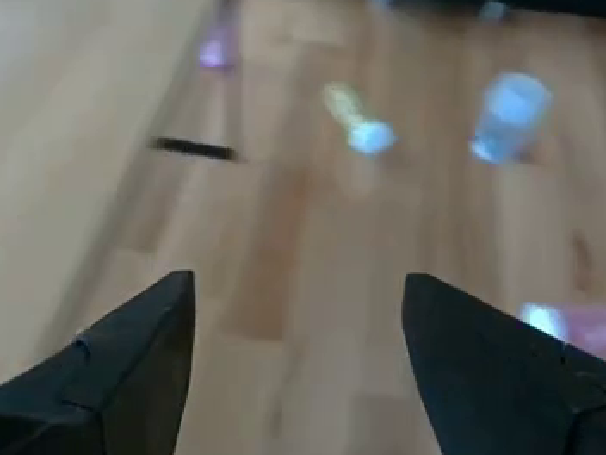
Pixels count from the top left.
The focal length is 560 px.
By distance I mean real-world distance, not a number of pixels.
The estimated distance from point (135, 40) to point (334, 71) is 9.5 inches.
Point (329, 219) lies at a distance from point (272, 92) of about 5.3 inches.
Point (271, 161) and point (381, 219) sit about 3.6 inches from each other.
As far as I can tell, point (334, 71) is 18.5 inches from the camera.
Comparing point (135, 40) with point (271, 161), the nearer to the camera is point (135, 40).
